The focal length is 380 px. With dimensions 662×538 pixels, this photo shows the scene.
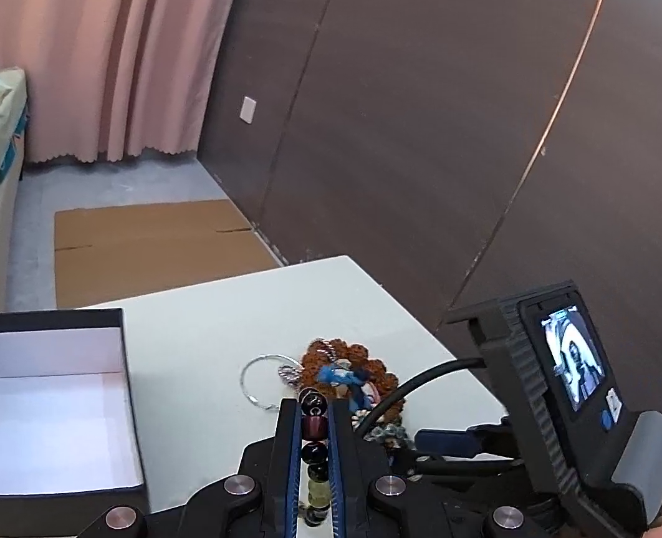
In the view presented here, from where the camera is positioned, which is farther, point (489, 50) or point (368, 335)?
point (489, 50)

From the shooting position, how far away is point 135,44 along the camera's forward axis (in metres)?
1.115

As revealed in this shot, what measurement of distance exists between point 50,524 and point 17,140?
1.212m

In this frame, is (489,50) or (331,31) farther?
(331,31)

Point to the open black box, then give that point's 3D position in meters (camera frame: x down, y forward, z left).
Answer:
(40, 407), at (0.081, 0.175, 0.180)

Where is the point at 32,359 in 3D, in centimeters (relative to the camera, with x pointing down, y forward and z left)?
(5.1, 18.0, 18.5)

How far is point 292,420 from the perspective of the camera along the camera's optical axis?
10.1cm

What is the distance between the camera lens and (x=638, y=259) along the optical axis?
17.56 inches

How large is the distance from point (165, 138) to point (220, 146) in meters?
0.265

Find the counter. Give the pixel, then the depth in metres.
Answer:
[195, 332], 0.281 metres

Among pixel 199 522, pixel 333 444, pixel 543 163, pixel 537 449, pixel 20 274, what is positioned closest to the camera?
pixel 199 522

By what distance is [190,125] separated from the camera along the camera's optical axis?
1.509 metres

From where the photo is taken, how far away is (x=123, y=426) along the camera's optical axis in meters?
0.192

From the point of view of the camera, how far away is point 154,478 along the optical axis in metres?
0.176

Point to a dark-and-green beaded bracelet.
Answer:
(315, 441)

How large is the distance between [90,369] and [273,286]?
0.611 ft

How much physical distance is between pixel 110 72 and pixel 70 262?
783mm

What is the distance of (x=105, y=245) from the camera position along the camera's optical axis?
0.989 meters

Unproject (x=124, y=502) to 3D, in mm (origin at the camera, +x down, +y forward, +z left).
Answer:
(96, 122, 87)

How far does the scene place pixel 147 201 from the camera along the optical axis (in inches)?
49.49
